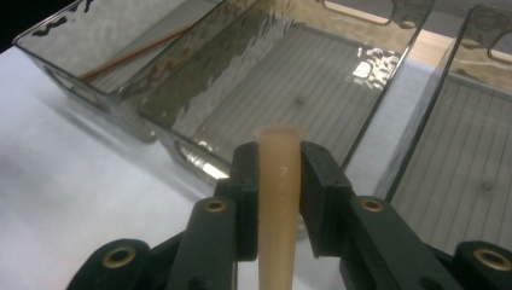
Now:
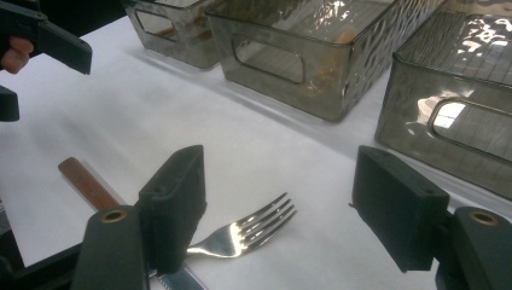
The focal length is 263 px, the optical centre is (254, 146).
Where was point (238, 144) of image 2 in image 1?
hidden
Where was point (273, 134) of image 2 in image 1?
hidden
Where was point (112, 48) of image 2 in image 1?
[25, 94]
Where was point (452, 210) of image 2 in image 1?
out of view
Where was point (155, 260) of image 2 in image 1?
on the gripper
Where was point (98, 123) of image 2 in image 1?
[15, 233]
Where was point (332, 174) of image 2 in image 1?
out of view
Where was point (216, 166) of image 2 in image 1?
out of view
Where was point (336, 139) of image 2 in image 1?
[300, 263]
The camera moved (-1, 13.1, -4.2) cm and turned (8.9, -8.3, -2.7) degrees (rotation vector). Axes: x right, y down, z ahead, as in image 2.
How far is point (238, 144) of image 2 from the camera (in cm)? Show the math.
Match in image 1: hidden, so can't triangulate
Estimated depth ≈ 23.7 cm
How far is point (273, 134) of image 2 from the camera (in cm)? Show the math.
Match in image 1: hidden, so can't triangulate
Estimated depth ≈ 23.9 cm
